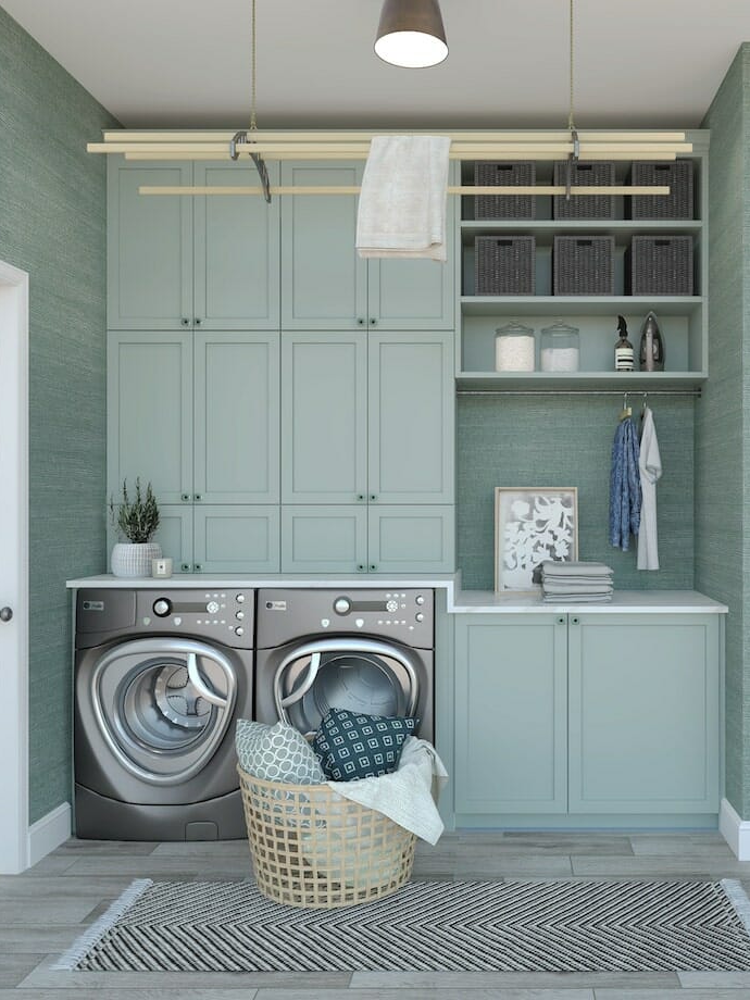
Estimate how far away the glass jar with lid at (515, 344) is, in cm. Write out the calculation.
Edge pixels: (515, 322), (515, 372)
True span: about 21.5 cm
Span in the image = 372 - 322 = 50 px
Focal length: about 960 px
Distance from the camera = focal length * true span / span in the image = 960 * 21.5 / 50 = 412.8 cm
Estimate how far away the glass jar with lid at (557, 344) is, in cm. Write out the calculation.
Edge pixels: (560, 321), (560, 373)
True span: about 22.3 cm
Span in the image = 373 - 321 = 52 px
Distance from the camera = focal length * true span / span in the image = 960 * 22.3 / 52 = 411.7 cm
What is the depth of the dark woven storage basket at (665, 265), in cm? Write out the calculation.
Edge pixels: (628, 265), (695, 265)
True span: about 28.0 cm
Span in the image = 695 - 628 = 67 px
Distance from the camera = focal length * true span / span in the image = 960 * 28.0 / 67 = 401.2 cm
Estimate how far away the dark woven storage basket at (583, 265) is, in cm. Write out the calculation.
Edge pixels: (551, 265), (614, 265)
True span: about 26.3 cm
Span in the image = 614 - 551 = 63 px
Distance from the camera = focal length * true span / span in the image = 960 * 26.3 / 63 = 400.8 cm
